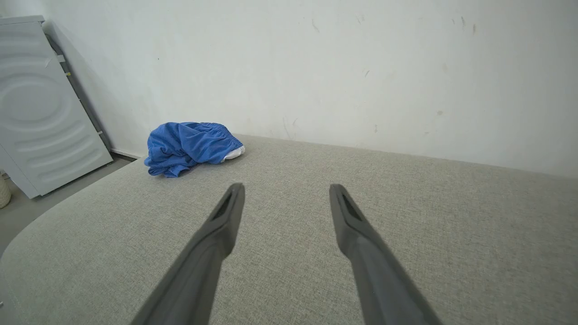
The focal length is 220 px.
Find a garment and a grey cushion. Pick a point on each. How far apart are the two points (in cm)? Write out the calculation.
Garment: pixel (189, 143), depth ≈ 39.3 cm
Grey cushion: pixel (474, 222), depth ≈ 23.3 cm
Offset across the image ≈ 38.6 cm
Depth offset = 39.3 − 23.3 = 16.0 cm
Total distance = √(offset across the image² + depth offset²) = √(38.6² + 16.0²) = 41.8 cm
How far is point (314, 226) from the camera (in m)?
0.254
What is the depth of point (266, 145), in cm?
50.0
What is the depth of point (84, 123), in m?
1.323
